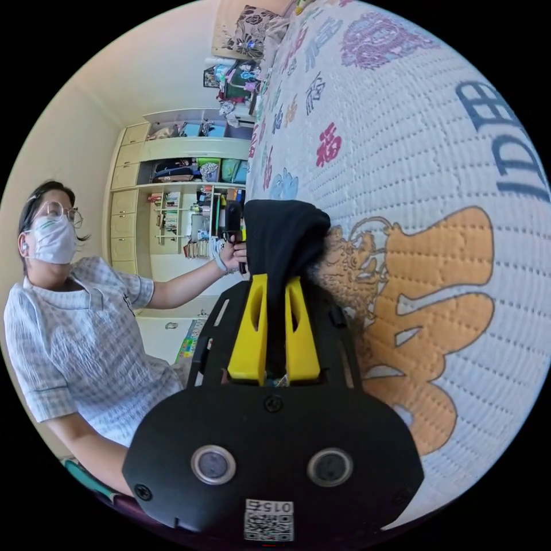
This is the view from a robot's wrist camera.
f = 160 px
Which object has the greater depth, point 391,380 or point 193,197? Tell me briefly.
That would be point 193,197.
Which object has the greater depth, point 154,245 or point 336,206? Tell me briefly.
That would be point 154,245.
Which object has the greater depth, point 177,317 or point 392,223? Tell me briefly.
That would be point 177,317.
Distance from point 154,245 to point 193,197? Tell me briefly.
Straight line: 124.1 centimetres.
